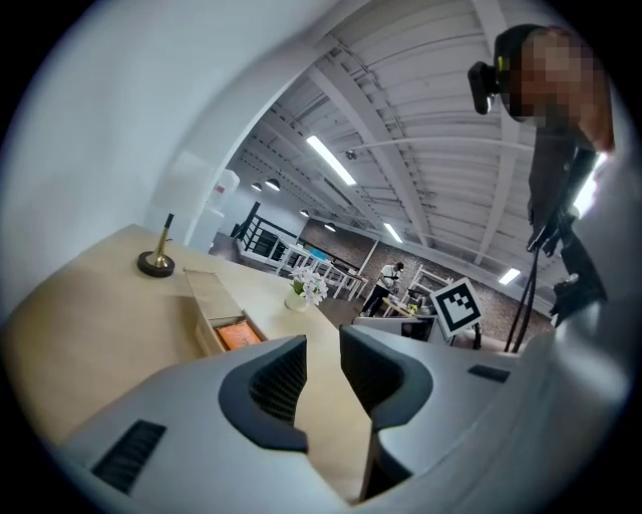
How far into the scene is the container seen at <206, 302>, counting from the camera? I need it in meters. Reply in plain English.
Measured from the camera, the container seen at <206, 302> is 0.302 meters away.

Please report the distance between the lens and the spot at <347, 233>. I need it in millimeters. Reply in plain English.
Along the camera's viewing axis, the spot at <347, 233> is 4736 millimeters out.

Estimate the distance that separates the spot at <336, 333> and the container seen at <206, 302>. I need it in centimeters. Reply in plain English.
From the spot at <336, 333> to the container seen at <206, 302> it is 55.8 centimeters.

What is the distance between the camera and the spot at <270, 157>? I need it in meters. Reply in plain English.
The estimated depth of the spot at <270, 157> from the camera is 3.712 meters.

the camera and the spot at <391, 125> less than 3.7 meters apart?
Yes

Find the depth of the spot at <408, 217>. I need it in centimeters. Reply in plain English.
Relative to the camera, the spot at <408, 217> sits at a depth of 347.1 centimeters.

